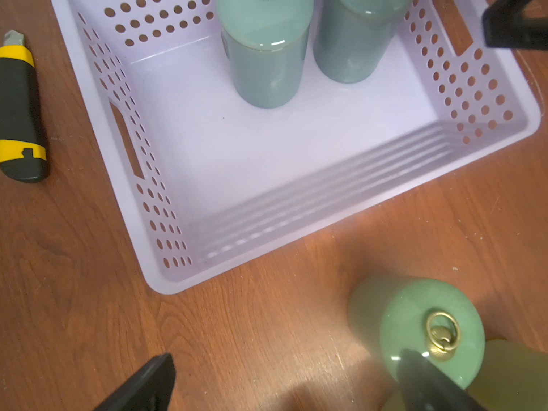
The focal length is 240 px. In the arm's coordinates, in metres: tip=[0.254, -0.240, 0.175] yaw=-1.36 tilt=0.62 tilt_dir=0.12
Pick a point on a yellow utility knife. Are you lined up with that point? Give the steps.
Yellow utility knife: pixel (19, 133)
Spot straight below the gripper: (279, 296)
Gap right in the image ≈ -0.260 m
Gap up in the image ≈ 0.155 m
Image right, in the arm's axes = (cos(yaw), sin(yaw)) = (cos(-1.36), sin(-1.36)) = (0.209, -0.978)
Image up, in the arm's axes = (-sin(yaw), cos(yaw)) = (0.978, 0.209)
Move = gap right × image right + gap up × image up = -0.260 × (0.209, -0.978) + 0.155 × (0.978, 0.209) = (0.097, 0.287) m
New position = tip + move = (0.254, -0.240) + (0.097, 0.287) = (0.351, 0.047) m
Length of the move = √(0.097² + 0.287²) = 0.303 m
Lined up (within 0.02 m)? 0.303 ≥ 0.02, so no
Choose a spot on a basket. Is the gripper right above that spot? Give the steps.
Basket: pixel (232, 177)
Spot straight below the gripper: (279, 296)
Gap right in the image ≈ -0.051 m
Gap up in the image ≈ 0.119 m
Image right, in the arm's axes = (cos(yaw), sin(yaw)) = (cos(-1.36), sin(-1.36)) = (0.209, -0.978)
Image up, in the arm's axes = (-sin(yaw), cos(yaw)) = (0.978, 0.209)
Move = gap right × image right + gap up × image up = -0.051 × (0.209, -0.978) + 0.119 × (0.978, 0.209) = (0.106, 0.075) m
New position = tip + move = (0.254, -0.240) + (0.106, 0.075) = (0.360, -0.165) m
Length of the move = √(0.106² + 0.075²) = 0.130 m
Lined up (within 0.02 m)? 0.130 ≥ 0.02, so no
